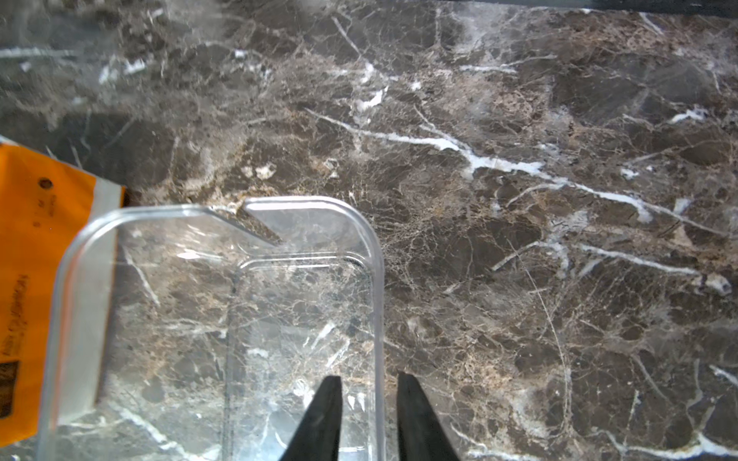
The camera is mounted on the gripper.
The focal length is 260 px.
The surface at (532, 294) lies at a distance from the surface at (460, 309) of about 2.2 in.
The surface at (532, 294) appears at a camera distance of 7.5 in.
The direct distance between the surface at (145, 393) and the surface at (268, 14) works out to 12.3 in.
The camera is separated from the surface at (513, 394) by 7.1 in.
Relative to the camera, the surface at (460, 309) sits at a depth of 7.5 in.
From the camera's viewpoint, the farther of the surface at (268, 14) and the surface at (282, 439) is the surface at (268, 14).
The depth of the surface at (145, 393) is 7.4 in.
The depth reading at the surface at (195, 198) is 8.4 in.
